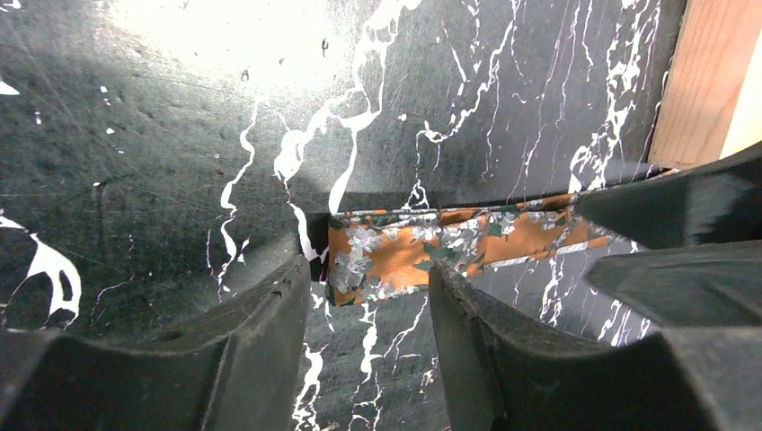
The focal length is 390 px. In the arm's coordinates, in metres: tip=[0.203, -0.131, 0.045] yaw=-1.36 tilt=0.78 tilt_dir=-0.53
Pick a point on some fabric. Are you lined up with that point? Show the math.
Fabric: pixel (387, 244)
Where the gripper would land if it went straight down: (355, 257)
Error right in the image ≈ 0.015 m
Error up in the image ≈ 0.002 m
Image right, in the arm's axes = (cos(yaw), sin(yaw)) = (cos(-1.36), sin(-1.36)) = (0.209, -0.978)
Image up, in the arm's axes = (-sin(yaw), cos(yaw)) = (0.978, 0.209)
Move = error right × image right + error up × image up = 0.015 × (0.209, -0.978) + 0.002 × (0.978, 0.209) = (0.005, -0.014) m
Goal = tip + move = (0.203, -0.131) + (0.005, -0.014) = (0.208, -0.145) m
Distance to move = √(0.005² + (-0.014)²) = 0.015 m
Lined up (within 0.02 m)? 0.015 < 0.02, so yes
